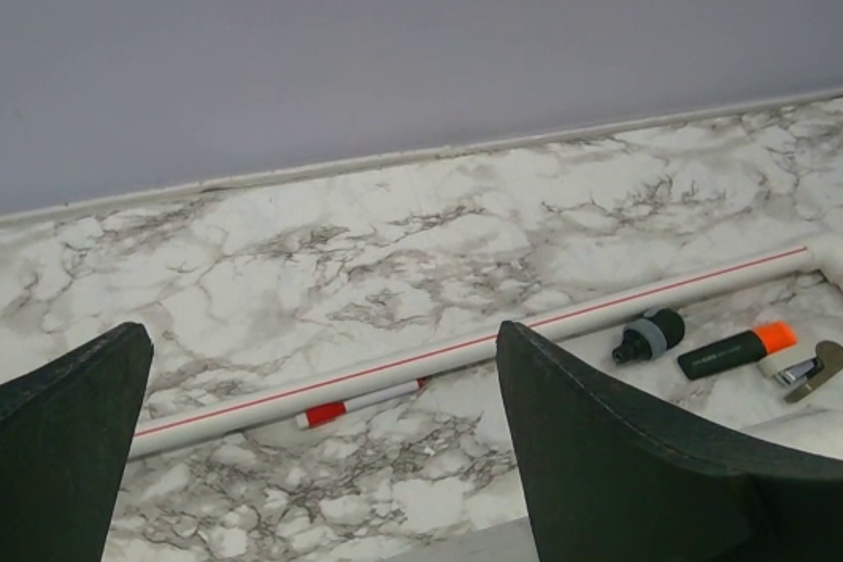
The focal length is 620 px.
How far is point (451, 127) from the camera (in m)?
0.68
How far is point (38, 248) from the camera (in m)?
0.62
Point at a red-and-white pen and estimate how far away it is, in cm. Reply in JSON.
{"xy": [361, 405], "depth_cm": 53.5}
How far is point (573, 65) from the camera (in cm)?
63.2
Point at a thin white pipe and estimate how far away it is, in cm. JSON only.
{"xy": [473, 346], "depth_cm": 56.1}
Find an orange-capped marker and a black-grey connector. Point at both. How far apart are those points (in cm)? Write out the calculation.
Orange-capped marker: pixel (734, 350), depth ≈ 54.4 cm
Black-grey connector: pixel (646, 334), depth ≈ 53.2 cm
Difference in the image plane ≈ 8.5 cm
Depth difference = 54.4 - 53.2 = 1.2 cm
Straight-line distance = sqrt(difference in the image plane^2 + depth difference^2) = sqrt(8.5^2 + 1.2^2) = 8.6 cm
